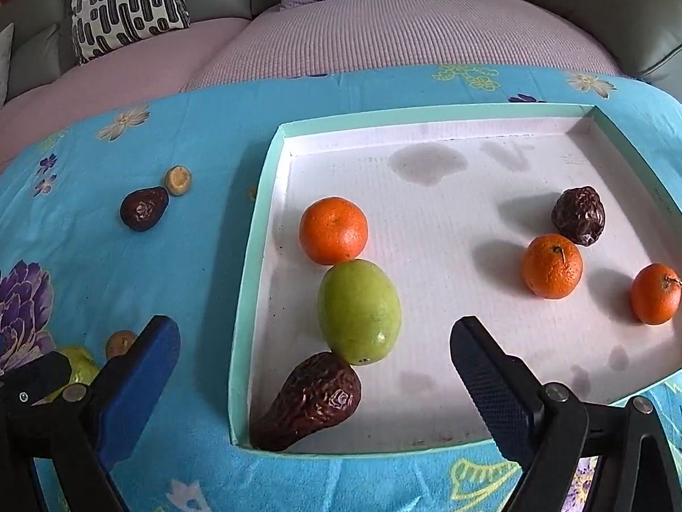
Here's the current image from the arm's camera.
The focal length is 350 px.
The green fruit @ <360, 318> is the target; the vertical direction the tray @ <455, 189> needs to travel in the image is down.
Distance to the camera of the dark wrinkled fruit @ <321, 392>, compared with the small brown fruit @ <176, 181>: closer.
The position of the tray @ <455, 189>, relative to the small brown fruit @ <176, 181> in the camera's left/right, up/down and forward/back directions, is 214 millimeters right, 11 millimeters down and 48 millimeters back.
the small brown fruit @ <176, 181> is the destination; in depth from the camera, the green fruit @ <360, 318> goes farther
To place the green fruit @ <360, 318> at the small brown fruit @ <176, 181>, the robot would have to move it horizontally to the left in the image.
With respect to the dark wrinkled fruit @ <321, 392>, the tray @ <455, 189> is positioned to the right in the frame.
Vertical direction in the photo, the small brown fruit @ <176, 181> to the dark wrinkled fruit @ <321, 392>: down.
